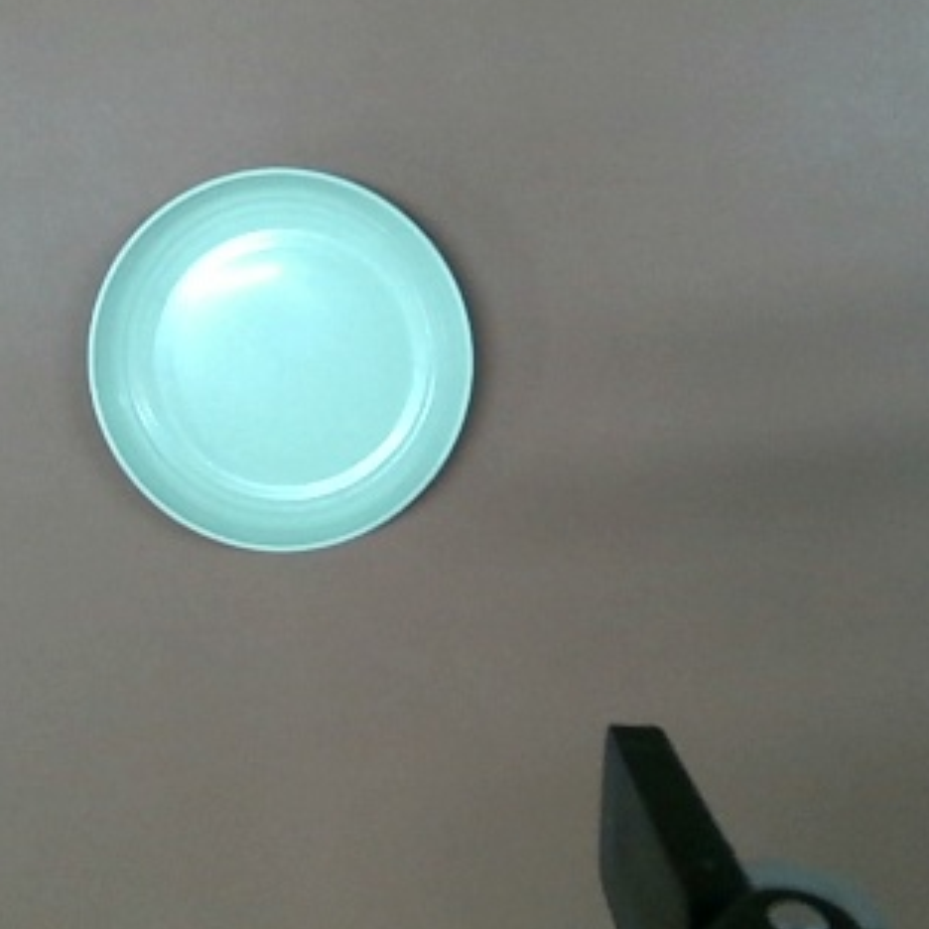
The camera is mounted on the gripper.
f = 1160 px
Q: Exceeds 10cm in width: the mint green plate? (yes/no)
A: Yes.
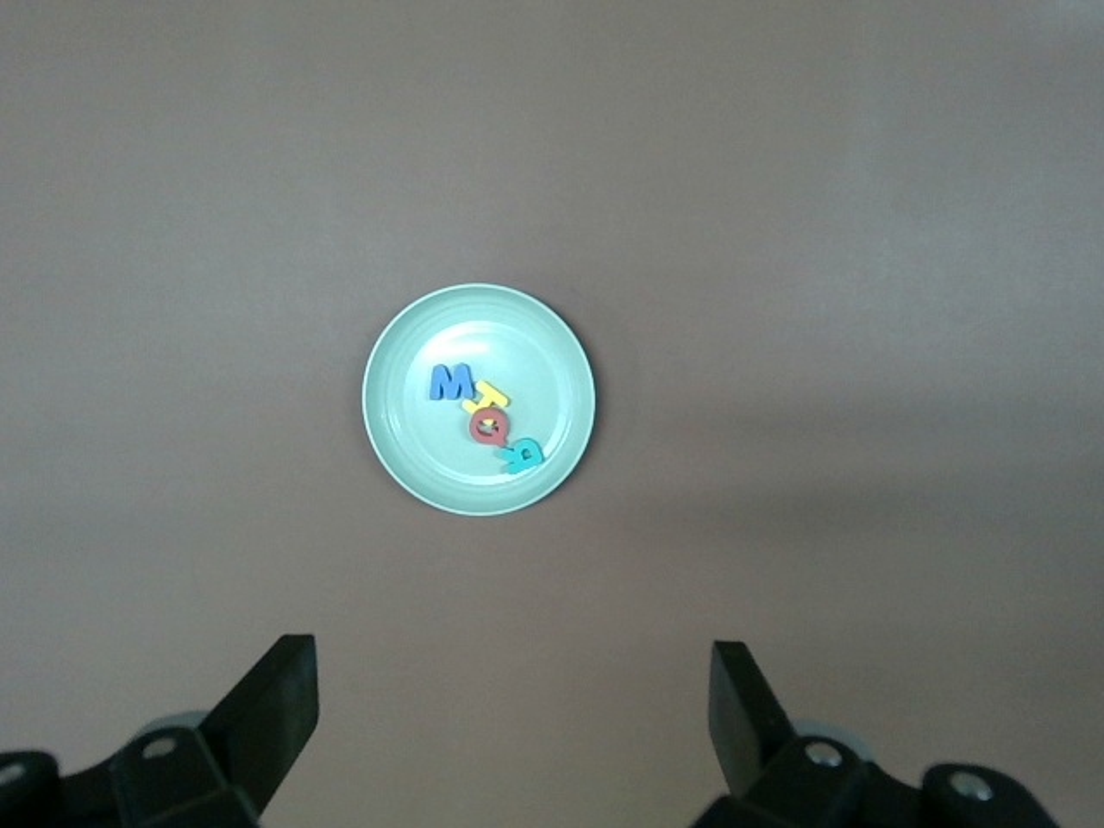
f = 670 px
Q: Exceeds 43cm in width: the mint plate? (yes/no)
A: No.
